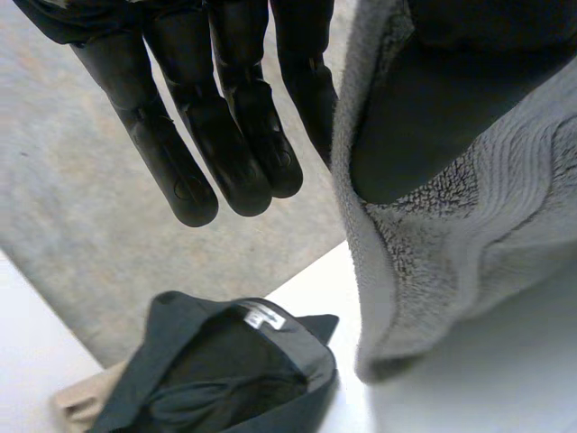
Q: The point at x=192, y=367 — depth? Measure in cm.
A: About 40.4 cm.
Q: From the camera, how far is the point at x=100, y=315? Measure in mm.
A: About 667 mm.
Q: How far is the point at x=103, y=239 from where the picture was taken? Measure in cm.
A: About 65.4 cm.
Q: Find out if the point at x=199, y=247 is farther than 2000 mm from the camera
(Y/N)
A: N.
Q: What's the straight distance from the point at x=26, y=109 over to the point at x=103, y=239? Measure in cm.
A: About 25.4 cm.
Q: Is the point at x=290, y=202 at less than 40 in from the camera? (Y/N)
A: Y.
